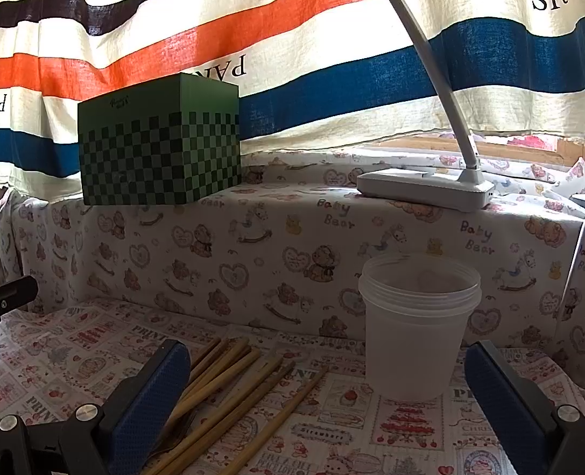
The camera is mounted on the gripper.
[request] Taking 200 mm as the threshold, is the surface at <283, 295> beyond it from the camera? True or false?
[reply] True
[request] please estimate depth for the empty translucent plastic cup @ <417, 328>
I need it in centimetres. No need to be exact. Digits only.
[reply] 21
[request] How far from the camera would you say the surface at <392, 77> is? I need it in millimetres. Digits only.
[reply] 344
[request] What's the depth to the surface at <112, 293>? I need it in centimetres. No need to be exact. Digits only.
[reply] 42
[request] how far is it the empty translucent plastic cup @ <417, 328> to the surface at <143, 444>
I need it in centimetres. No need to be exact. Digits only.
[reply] 19
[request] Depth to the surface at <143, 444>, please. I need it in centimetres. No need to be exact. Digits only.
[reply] 7
